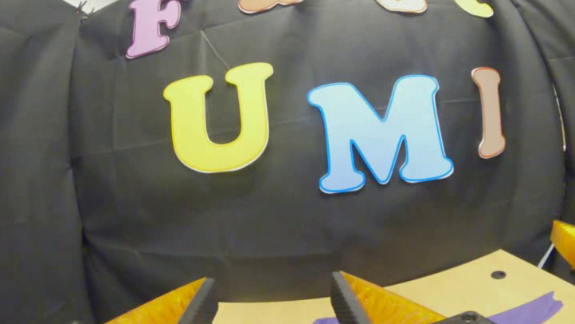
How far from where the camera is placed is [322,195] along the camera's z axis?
689 millimetres

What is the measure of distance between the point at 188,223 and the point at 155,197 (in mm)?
145

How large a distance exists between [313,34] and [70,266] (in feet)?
4.28

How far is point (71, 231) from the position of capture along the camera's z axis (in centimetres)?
71.3

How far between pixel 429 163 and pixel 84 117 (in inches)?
47.55

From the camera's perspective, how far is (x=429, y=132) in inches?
25.44

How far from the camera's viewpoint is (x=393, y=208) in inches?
25.90

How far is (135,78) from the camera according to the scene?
2.453 feet

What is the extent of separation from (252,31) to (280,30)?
94mm

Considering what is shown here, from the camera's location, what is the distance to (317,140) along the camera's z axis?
2.279 feet

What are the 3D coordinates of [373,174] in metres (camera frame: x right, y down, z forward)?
(0.233, 0.038, 0.665)

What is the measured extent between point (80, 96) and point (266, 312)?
1.12 meters

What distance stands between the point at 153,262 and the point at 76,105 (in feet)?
2.52

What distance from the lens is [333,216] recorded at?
68.0 cm

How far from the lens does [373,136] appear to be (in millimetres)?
664

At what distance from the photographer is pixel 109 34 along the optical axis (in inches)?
29.56

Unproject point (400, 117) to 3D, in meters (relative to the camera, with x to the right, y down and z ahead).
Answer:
(0.320, -0.140, 0.656)

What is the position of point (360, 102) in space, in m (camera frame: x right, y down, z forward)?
(0.203, -0.185, 0.668)
